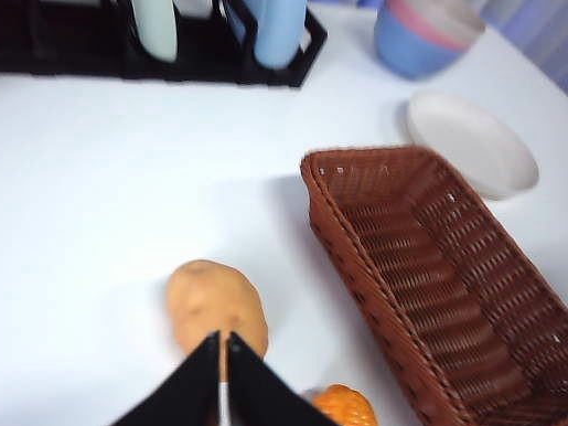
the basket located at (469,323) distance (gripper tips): 15.9 in
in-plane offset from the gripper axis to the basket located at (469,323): right: 8.9 in, then down: 6.1 in
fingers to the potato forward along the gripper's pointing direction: 7.3 in
